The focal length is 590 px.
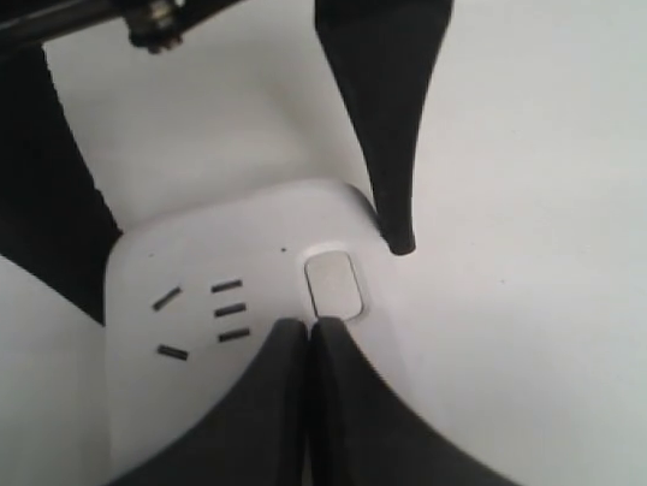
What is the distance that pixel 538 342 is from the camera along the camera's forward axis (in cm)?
14.9

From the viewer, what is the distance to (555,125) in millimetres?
176

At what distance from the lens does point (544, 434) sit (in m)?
0.140

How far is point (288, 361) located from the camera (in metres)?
0.097

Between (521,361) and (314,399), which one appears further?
(521,361)

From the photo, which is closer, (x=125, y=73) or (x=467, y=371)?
(x=467, y=371)

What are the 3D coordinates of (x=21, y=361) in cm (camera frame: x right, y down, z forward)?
(-7.9, 3.1, 15.4)

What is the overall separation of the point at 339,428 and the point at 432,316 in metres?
0.077

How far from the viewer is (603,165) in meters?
0.169

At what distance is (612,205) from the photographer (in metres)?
0.164

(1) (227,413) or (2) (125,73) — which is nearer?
(1) (227,413)

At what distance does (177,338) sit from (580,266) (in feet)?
0.337

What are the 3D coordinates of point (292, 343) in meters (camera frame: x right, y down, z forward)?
(-0.005, 0.018, 0.106)

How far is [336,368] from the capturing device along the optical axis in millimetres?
95

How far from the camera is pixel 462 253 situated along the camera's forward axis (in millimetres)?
158

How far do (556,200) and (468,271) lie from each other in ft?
0.108

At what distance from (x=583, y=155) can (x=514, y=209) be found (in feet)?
0.092
